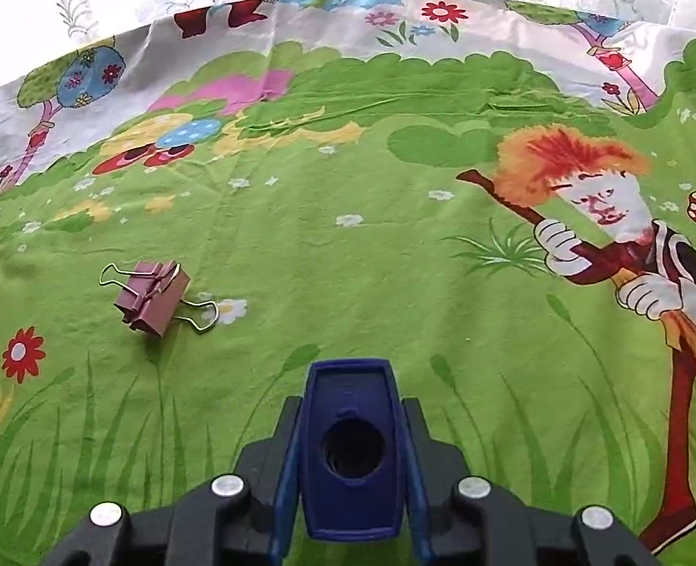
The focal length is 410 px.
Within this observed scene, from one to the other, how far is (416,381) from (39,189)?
0.348m

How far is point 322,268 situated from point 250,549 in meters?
0.135

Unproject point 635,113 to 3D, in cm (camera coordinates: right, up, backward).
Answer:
(23.0, 14.0, -25.2)

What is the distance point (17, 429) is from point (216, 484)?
0.501 ft

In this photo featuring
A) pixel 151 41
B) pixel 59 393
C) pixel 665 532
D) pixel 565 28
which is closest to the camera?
pixel 665 532

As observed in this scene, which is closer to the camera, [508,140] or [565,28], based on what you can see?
[508,140]

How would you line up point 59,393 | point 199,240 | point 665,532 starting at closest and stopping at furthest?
point 665,532
point 59,393
point 199,240

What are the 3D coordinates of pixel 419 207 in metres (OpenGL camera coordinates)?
(0.037, 0.039, -0.207)

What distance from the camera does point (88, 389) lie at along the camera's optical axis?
0.156m

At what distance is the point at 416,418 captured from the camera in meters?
0.103

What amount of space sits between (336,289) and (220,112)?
215 mm

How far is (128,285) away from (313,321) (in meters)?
0.086

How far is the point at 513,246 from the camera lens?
7.27 inches

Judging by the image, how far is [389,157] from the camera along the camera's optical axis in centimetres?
23.8

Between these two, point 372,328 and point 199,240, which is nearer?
point 372,328

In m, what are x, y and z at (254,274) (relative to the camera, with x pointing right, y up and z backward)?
(-0.043, 0.004, -0.188)

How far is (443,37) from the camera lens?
1.053 ft

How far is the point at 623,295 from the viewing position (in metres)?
0.160

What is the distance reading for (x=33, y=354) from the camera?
0.558ft

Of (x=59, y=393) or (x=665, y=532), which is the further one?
(x=59, y=393)

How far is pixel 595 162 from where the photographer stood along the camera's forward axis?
0.223 meters

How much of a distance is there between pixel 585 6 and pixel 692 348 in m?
0.401

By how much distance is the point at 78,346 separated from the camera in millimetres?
171
